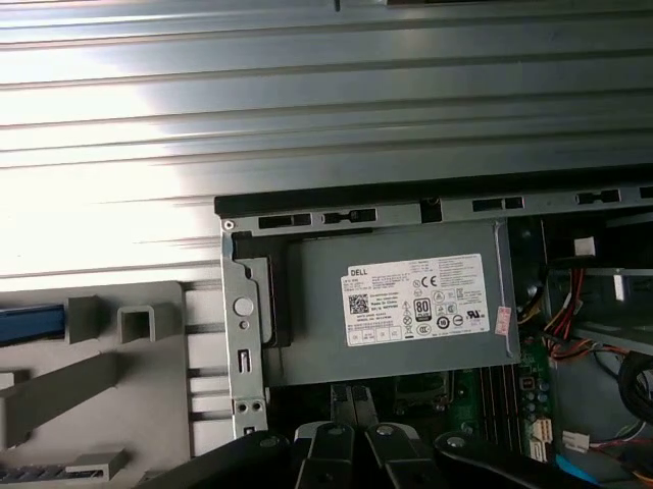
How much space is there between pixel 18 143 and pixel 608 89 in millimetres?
569

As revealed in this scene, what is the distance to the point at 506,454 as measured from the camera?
101 mm

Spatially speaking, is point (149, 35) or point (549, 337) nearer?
point (549, 337)

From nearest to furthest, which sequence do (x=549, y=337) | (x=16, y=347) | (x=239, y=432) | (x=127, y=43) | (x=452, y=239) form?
(x=239, y=432)
(x=452, y=239)
(x=549, y=337)
(x=16, y=347)
(x=127, y=43)

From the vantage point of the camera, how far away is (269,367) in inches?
8.35

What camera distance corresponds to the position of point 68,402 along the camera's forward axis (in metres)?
0.292

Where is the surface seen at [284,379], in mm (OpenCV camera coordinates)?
(-22, 68, 212)

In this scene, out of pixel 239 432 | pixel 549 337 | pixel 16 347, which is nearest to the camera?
pixel 239 432

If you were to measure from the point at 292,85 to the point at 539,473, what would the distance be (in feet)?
1.208

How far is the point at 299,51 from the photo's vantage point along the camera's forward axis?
38.6cm

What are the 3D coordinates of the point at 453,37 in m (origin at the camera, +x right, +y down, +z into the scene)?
(0.124, -0.208, 0.390)

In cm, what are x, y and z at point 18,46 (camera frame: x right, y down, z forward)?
(-29.2, -19.4, 38.0)

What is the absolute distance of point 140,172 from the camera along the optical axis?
376 millimetres

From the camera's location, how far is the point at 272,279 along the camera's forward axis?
204 millimetres

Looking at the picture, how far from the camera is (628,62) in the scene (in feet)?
1.289

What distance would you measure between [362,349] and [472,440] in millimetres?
109

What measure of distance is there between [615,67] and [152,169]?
460mm

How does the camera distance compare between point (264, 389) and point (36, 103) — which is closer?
point (264, 389)

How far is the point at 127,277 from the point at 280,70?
0.242 m

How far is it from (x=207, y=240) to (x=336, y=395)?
26.1cm

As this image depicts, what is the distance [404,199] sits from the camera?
0.209 metres

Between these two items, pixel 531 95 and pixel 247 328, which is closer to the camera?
pixel 247 328

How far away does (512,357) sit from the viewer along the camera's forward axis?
21.6 centimetres
